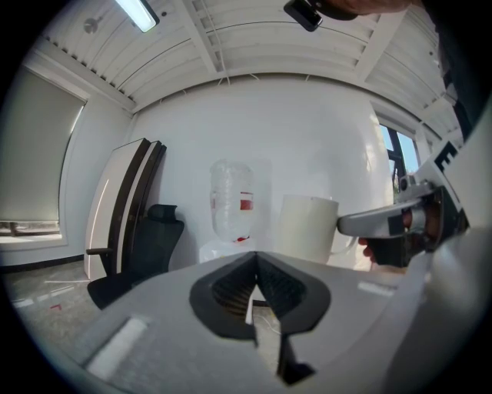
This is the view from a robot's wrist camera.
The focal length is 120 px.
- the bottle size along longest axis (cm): 43
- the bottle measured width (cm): 24
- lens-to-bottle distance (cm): 61
